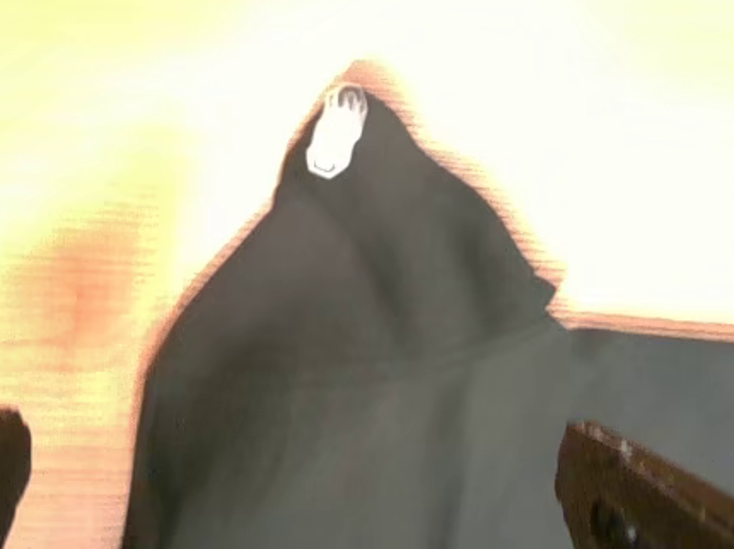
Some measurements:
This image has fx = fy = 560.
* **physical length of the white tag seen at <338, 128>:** 5 cm
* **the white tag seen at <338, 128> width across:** 2 cm
